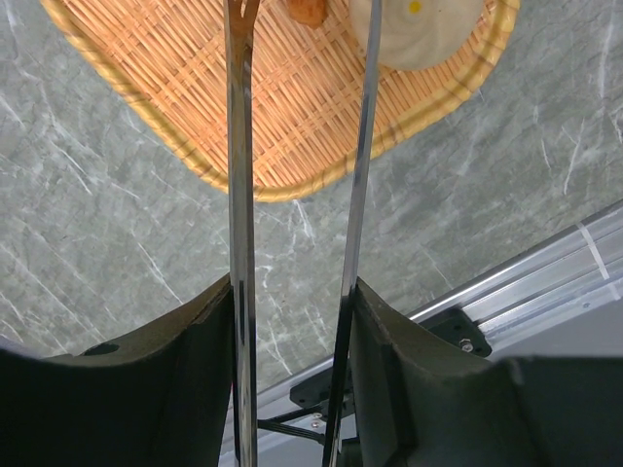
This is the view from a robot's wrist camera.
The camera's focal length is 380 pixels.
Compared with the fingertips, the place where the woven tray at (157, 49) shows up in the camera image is higher.
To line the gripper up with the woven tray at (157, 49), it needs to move 7.7 centimetres to the left.
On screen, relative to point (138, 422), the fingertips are higher.
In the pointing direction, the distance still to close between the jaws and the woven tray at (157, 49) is 12.1 centimetres.
